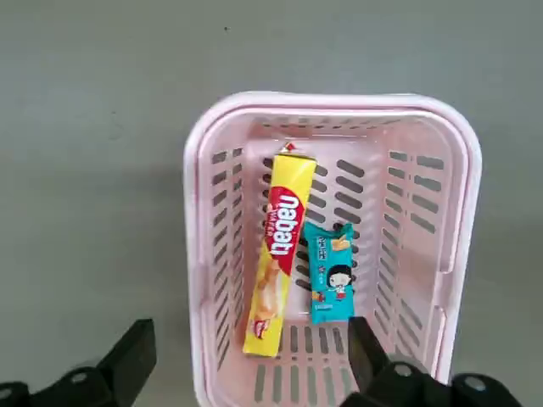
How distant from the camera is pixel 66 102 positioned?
368 mm

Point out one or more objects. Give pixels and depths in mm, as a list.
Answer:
- small teal packet (332,272): 360 mm
- yellow packet (279,247): 294 mm
- pink basket (199,253): 239 mm

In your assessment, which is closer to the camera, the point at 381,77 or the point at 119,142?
the point at 381,77

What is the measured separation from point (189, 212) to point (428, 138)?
0.602ft

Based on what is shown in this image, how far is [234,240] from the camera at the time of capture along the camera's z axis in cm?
33.9

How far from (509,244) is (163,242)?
41.1 centimetres

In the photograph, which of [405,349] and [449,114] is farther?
[405,349]

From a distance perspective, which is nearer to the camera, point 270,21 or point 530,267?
point 270,21

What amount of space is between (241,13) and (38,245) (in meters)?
0.368

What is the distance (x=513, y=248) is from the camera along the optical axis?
15.04 inches

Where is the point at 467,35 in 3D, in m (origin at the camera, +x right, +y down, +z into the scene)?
(0.200, -0.174, 0.334)

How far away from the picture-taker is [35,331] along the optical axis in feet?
1.434

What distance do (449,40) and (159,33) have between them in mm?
303

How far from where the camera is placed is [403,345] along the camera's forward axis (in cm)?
30.4

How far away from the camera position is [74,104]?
368 millimetres

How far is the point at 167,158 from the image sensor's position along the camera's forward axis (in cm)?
37.7

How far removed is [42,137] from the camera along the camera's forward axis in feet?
1.240

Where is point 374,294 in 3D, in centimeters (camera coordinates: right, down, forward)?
(12.2, 10.7, 39.0)
